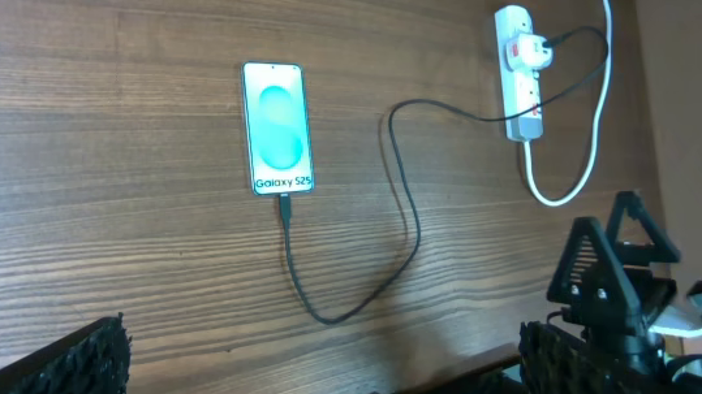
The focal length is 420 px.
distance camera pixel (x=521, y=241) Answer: 65 cm.
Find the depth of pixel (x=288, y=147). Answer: 47 cm.
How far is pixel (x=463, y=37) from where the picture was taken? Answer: 63 cm.
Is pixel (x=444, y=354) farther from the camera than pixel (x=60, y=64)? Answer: Yes.
